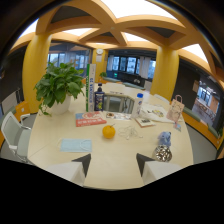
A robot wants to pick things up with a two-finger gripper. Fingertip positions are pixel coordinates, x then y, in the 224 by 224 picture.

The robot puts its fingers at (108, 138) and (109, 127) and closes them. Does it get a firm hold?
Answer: Yes

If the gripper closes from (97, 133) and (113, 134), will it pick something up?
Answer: No

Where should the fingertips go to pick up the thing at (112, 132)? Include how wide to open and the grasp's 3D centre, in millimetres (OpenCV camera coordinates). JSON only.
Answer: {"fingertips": [[101, 132], [116, 132]], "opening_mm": 84, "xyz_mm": [-18, 110, 479]}

